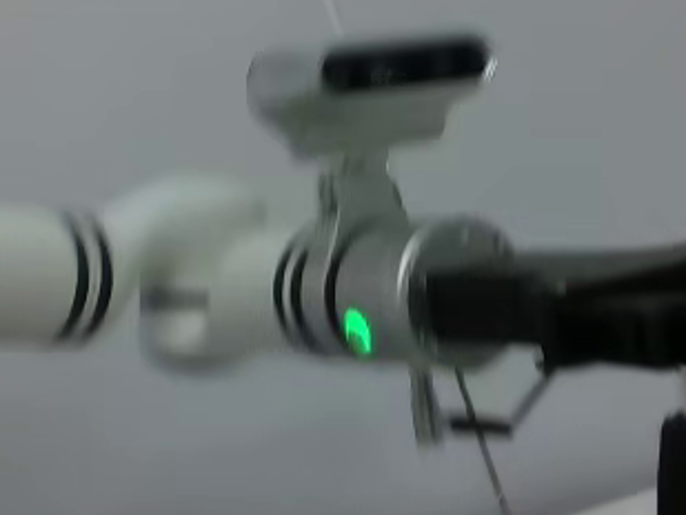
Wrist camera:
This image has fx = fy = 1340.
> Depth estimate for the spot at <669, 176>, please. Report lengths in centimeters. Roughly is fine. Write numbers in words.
seventy-nine centimetres
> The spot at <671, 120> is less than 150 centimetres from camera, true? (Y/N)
Y
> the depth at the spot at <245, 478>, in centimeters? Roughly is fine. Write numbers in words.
eighty-one centimetres
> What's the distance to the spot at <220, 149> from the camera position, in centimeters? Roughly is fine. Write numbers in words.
seventy-eight centimetres
